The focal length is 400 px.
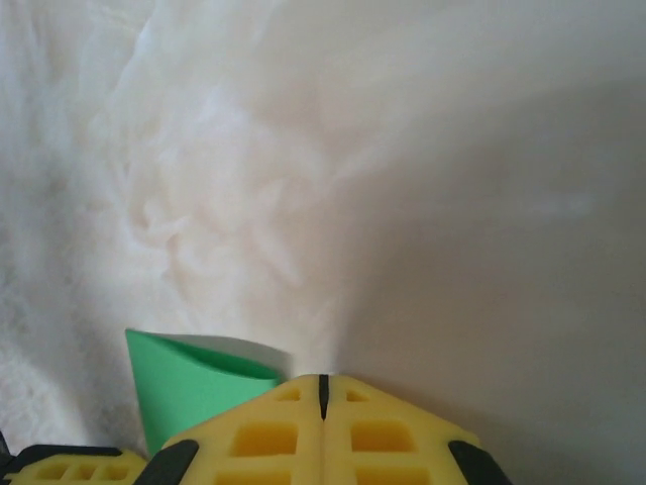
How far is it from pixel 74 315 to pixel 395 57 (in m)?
0.201

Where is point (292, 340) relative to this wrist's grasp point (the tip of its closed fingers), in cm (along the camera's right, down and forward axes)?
(-0.9, -1.1, 1.1)

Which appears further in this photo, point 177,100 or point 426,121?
point 177,100

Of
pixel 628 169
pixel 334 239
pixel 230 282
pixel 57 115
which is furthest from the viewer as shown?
pixel 57 115

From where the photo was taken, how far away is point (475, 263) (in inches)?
2.81

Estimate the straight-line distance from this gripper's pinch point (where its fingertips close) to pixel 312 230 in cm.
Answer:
3.9

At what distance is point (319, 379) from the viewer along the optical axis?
8.7 cm

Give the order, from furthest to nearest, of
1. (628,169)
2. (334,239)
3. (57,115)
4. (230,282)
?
(57,115), (230,282), (334,239), (628,169)

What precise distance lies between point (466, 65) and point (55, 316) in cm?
24.1

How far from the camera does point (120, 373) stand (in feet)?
0.582

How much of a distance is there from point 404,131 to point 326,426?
55 millimetres

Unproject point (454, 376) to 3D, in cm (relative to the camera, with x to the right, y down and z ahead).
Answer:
(2.6, 2.5, 7.8)

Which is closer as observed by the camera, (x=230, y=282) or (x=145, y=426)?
(x=230, y=282)

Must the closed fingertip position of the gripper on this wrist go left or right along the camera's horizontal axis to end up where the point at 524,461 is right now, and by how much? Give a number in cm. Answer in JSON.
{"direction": "right", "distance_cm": 3.6}

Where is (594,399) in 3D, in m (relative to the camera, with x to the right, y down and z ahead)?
(0.044, 0.025, 0.063)

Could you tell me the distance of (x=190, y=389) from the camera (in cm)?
13.9

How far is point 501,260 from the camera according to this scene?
0.069 metres

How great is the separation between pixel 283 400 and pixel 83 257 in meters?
0.146

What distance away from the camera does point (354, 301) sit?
0.293ft

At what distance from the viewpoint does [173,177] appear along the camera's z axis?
0.409 feet

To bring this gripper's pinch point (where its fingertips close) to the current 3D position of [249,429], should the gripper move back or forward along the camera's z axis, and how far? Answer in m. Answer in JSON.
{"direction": "back", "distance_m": 0.022}

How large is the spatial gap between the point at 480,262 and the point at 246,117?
0.216 feet

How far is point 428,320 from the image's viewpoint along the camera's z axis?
7.9cm

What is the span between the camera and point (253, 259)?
4.25 inches

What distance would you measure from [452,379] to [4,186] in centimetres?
27.2

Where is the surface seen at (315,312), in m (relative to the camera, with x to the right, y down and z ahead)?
(-0.002, 0.016, 0.097)

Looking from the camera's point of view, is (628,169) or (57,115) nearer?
(628,169)
